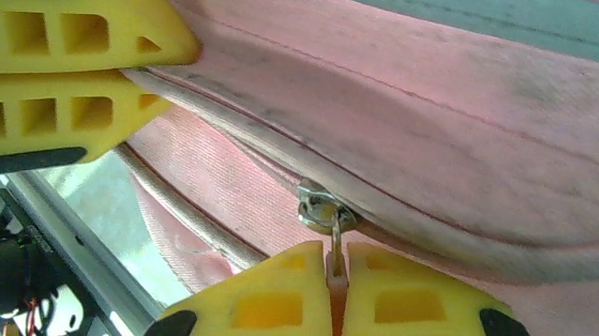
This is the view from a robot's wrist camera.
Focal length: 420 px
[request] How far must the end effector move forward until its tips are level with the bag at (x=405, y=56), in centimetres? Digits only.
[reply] 1.1
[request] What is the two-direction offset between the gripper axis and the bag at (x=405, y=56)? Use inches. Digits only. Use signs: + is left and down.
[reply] (-0.6, -1.8)
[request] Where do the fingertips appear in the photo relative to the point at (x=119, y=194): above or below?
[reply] below
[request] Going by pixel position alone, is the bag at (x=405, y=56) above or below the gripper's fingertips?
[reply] above
